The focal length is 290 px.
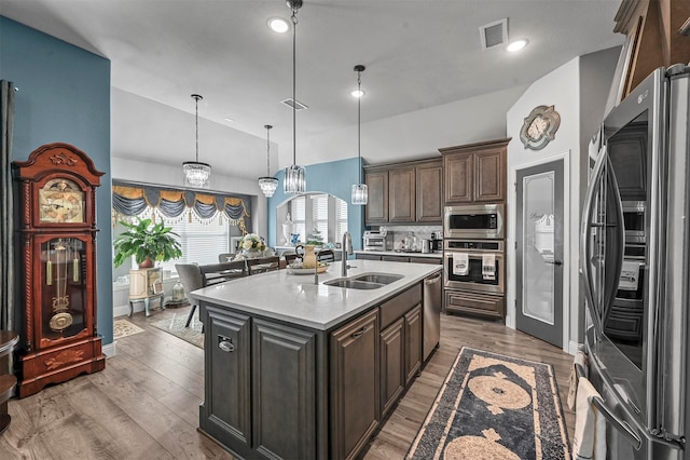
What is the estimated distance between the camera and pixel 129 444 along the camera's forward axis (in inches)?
72.7

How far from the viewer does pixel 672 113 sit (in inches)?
32.7

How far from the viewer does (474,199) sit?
4.21m

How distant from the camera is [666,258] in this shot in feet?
2.72

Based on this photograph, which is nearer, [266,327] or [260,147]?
[266,327]

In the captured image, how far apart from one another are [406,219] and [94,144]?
432cm

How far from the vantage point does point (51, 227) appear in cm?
255

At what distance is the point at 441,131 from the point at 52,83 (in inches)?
187

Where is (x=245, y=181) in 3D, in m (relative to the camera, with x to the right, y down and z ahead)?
(-2.28, -1.10, 6.59)

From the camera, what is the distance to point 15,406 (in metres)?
2.25

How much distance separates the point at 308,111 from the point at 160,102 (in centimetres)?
211

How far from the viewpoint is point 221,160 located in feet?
18.6

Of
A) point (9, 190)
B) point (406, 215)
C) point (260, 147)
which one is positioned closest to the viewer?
point (9, 190)

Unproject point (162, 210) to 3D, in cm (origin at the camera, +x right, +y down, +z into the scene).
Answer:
(-339, -37, 536)

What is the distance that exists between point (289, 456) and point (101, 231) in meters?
2.95

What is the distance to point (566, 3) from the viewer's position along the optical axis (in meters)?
2.32

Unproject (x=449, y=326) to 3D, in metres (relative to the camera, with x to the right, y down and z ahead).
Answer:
(1.44, 1.33, 3.98)

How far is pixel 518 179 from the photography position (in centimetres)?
378

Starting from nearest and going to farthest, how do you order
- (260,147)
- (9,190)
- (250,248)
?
(9,190), (250,248), (260,147)

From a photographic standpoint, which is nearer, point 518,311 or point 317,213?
point 518,311

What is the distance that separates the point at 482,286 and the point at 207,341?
367 centimetres

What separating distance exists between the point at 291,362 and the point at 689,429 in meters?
1.41
